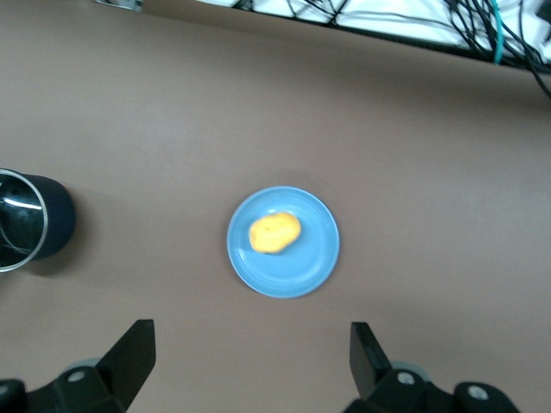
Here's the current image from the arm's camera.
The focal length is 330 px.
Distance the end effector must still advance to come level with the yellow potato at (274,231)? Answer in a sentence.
Along the tool axis, the yellow potato at (274,231) sits beyond the tool tip by 15.8in.

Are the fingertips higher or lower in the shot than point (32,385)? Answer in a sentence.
In the shot, the fingertips appear higher than point (32,385).

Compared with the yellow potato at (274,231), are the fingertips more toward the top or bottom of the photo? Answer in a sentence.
The fingertips are nearer the bottom of the photo than the yellow potato at (274,231).

